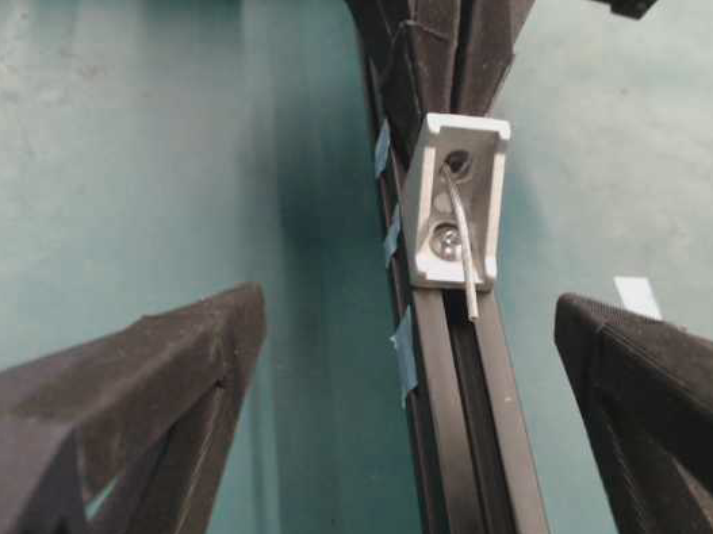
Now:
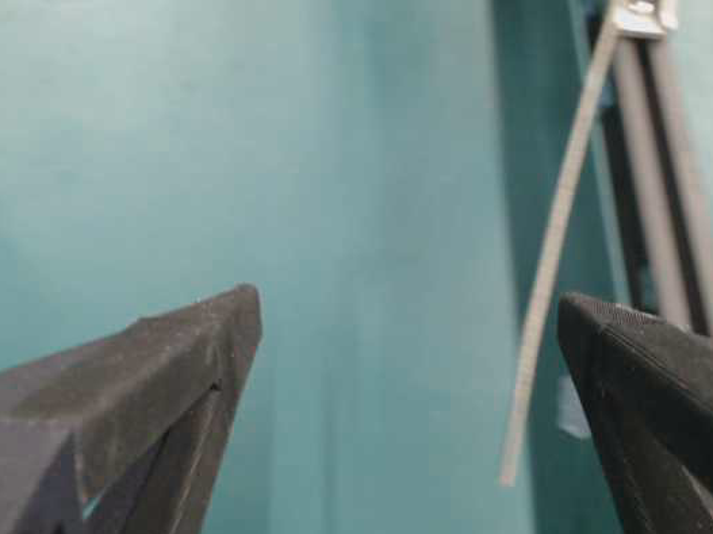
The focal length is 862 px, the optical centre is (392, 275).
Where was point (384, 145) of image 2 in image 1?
hidden
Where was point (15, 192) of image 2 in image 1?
out of view
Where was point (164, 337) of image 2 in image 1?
on the gripper
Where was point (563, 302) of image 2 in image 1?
on the gripper
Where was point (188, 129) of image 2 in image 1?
out of view
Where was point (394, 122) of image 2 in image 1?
hidden
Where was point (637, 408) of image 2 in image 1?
on the gripper
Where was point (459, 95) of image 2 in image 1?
hidden
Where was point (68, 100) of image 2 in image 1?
out of view
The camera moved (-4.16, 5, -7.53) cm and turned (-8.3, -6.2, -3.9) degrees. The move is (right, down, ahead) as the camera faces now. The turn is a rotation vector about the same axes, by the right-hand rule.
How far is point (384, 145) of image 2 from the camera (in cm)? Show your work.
Match in image 1: hidden, so can't triangulate
Depth by eye ≈ 27.5 cm
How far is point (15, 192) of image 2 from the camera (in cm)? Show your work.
Match in image 1: out of view, so can't triangulate
Depth by eye ≈ 24.7 cm
